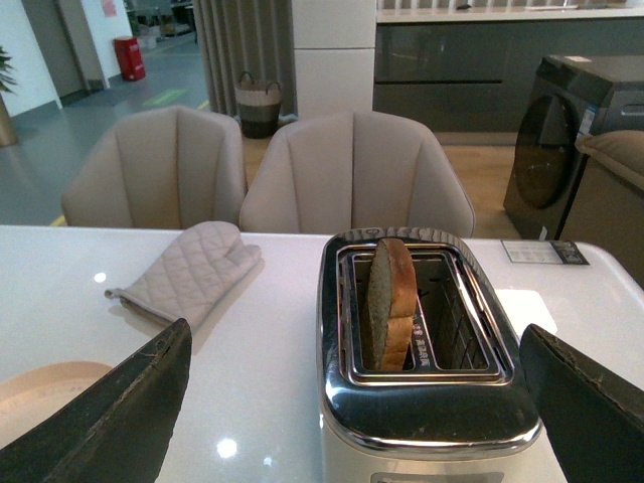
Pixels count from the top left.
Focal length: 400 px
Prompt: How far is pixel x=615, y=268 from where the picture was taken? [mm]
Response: roughly 689 millimeters

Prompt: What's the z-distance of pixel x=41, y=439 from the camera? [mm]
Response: roughly 62 millimeters

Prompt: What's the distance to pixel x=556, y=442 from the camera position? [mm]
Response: roughly 86 millimeters

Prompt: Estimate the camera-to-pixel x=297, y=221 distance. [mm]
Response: roughly 916 millimeters

